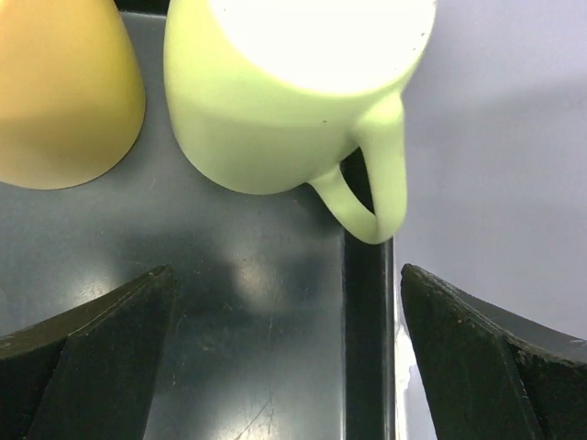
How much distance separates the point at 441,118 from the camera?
0.708 ft

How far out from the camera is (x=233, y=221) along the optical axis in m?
0.188

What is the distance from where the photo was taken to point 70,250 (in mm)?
169

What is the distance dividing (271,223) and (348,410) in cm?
10.0

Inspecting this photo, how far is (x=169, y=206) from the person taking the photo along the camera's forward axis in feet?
0.593

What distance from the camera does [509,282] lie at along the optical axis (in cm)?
22.4

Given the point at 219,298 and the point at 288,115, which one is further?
the point at 219,298

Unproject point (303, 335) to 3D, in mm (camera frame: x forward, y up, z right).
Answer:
(194, -56, 5)

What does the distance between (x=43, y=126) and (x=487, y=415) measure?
13.1cm

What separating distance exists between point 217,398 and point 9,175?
0.411ft

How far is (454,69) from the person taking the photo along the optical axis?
0.711ft

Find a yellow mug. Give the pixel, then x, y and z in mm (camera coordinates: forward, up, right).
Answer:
(14,92), at (92, 30, -65)

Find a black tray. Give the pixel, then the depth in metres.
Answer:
(243, 348), 0.186 metres

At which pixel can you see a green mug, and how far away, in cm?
(289, 102), 9.8 cm

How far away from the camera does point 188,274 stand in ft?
0.596

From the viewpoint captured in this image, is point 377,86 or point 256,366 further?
point 256,366

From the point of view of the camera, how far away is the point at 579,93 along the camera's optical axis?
0.785ft

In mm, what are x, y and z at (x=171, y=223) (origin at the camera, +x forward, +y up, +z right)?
(181, -2, -56)

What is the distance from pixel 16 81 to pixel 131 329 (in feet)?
0.213
